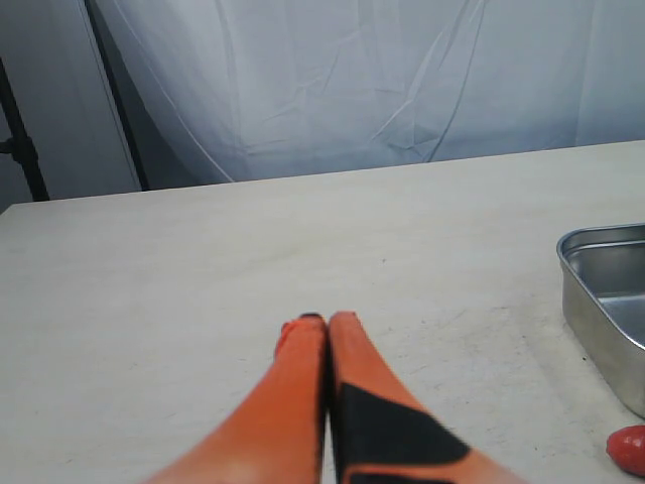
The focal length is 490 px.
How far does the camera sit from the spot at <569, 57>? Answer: about 0.693 meters
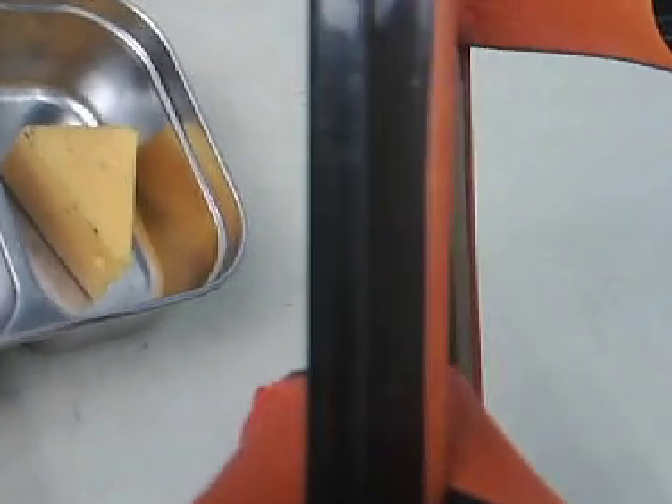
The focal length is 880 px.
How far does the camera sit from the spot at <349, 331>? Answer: about 0.073 meters
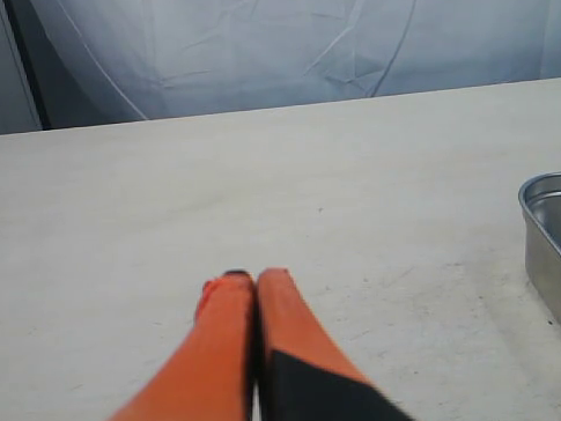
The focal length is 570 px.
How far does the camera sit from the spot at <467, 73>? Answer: about 0.753 meters
